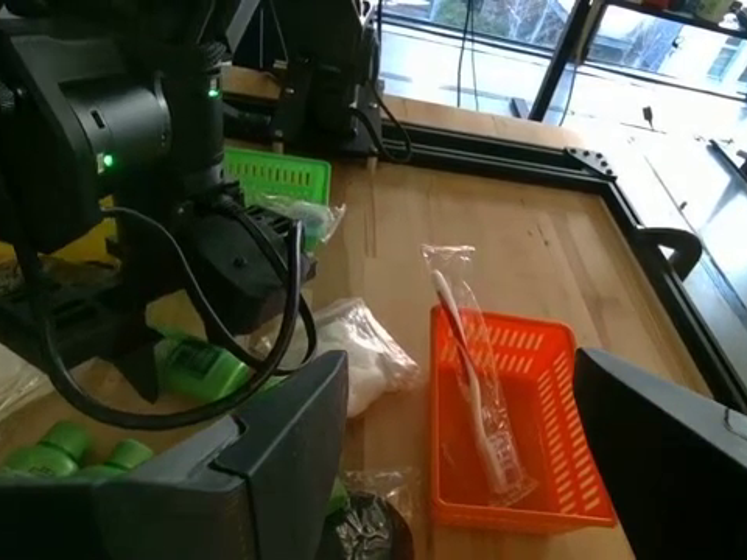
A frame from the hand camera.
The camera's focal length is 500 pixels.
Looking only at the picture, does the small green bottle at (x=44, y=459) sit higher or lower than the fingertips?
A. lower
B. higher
A
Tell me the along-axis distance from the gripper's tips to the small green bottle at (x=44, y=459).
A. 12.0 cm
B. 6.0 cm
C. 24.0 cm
A
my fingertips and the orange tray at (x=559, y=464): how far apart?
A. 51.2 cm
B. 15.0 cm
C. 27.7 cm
C
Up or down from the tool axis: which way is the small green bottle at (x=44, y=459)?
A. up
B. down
B
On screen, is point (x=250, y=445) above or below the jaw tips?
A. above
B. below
B
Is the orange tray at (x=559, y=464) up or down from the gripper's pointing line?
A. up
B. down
B
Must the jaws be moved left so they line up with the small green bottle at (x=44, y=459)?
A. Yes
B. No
A
